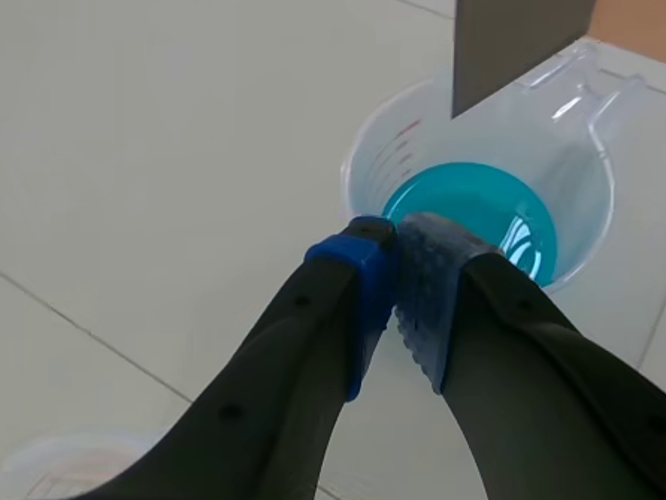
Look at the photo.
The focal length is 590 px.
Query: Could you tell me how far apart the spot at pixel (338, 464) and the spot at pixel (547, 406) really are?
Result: 20.1 cm
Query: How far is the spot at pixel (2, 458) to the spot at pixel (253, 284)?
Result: 14.6 cm
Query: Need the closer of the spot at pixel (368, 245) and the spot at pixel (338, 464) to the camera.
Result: the spot at pixel (368, 245)
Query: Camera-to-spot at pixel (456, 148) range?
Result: 26.7 cm
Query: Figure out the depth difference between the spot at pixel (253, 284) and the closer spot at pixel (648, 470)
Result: 24.2 cm
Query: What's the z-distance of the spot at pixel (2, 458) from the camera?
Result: 28.9 cm
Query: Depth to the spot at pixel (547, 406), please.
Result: 7.9 cm
